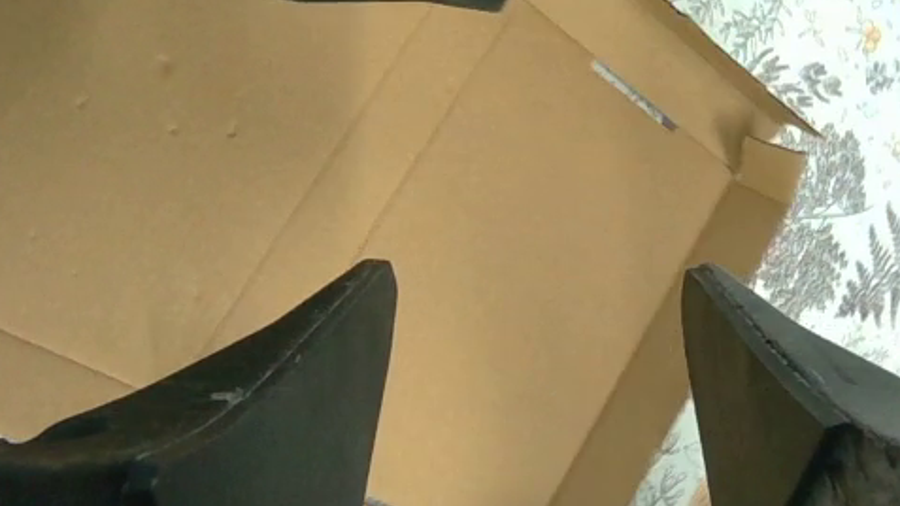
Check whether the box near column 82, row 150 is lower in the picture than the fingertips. no
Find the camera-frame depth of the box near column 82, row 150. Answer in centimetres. 26
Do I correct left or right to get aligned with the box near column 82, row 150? left
